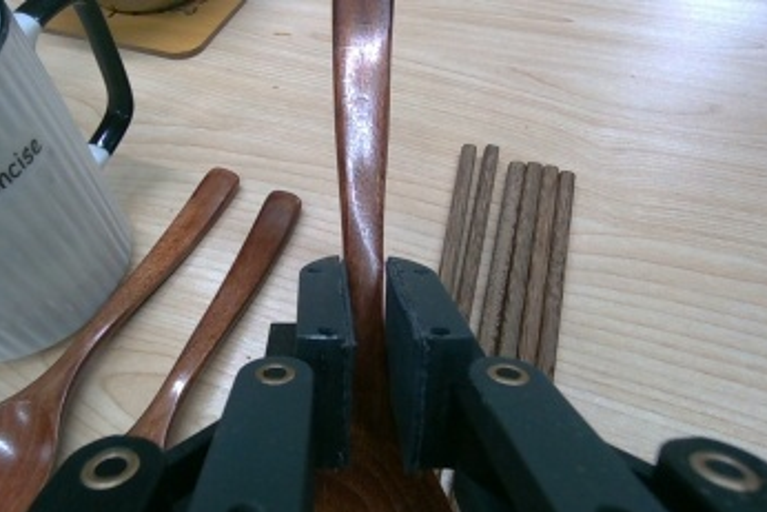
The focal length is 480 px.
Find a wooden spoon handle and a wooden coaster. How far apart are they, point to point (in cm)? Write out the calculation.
Wooden spoon handle: at (213, 193), depth ≈ 21.0 cm
Wooden coaster: at (171, 34), depth ≈ 28.7 cm
Gap across the image ≈ 11.6 cm
Depth gap = 28.7 - 21.0 = 7.7 cm
Total distance = sqrt(gap across the image^2 + depth gap^2) = sqrt(11.6^2 + 7.7^2) = 13.9 cm
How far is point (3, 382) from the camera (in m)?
0.174
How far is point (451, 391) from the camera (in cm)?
7.6
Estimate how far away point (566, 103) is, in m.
0.242
